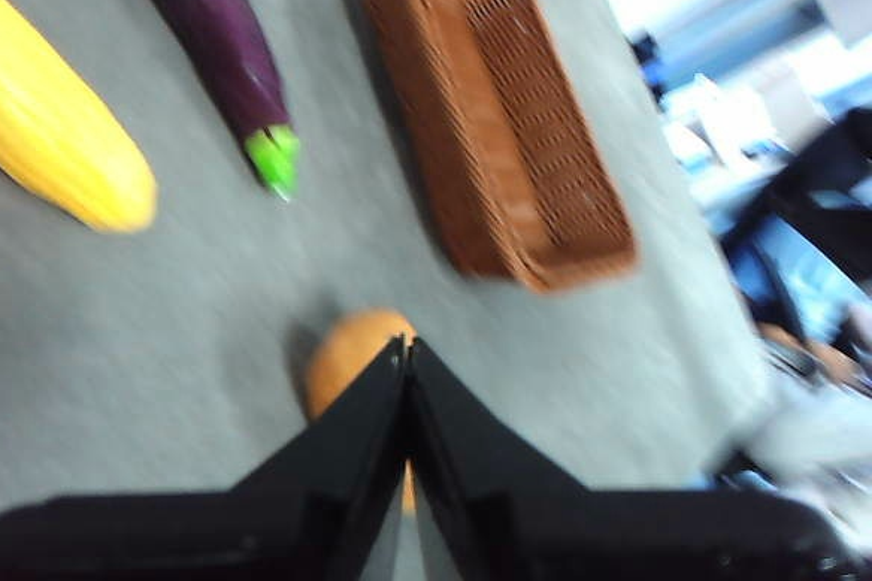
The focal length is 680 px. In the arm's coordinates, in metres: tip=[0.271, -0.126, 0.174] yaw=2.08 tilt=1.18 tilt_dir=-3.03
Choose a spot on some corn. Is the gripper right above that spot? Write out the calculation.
Corn: at (21, 105)
Where the gripper would land: (69, 527)
Offset right in the picture ≈ -0.069 m
Offset up in the picture ≈ 0.119 m
Picture right, in the arm's axes = (cos(yaw), sin(yaw)) = (cos(2.08), sin(2.08)) = (-0.487, 0.873)
Picture up, in the arm's axes = (-sin(yaw), cos(yaw)) = (-0.873, -0.487)
Move = offset right * picture right + offset up * picture up = -0.069 * (-0.487, 0.873) + 0.119 * (-0.873, -0.487) = (-0.070, -0.118) m
New position = tip + move = (0.271, -0.126) + (-0.070, -0.118) = (0.201, -0.244) m
Distance to move = sqrt((-0.070)^2 + (-0.118)^2) = 0.137 m
Lined up (within 0.02 m)? 0.137 >= 0.02, so no
